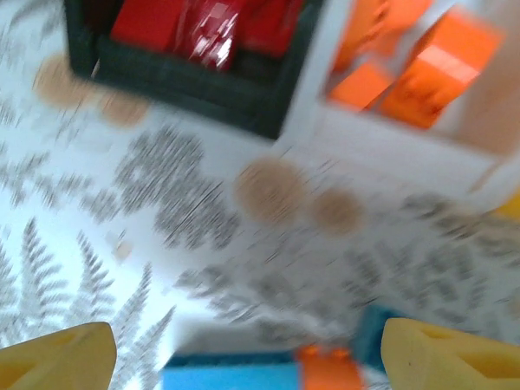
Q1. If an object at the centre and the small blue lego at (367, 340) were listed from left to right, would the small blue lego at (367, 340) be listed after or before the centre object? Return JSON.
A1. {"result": "after"}

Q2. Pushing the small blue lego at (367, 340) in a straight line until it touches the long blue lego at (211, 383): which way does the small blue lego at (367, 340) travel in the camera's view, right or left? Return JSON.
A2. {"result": "left"}

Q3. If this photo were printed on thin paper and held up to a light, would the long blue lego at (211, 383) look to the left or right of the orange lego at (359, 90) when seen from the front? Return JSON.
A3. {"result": "left"}

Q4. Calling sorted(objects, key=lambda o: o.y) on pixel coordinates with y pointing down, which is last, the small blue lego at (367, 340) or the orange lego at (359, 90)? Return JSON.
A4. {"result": "the small blue lego"}

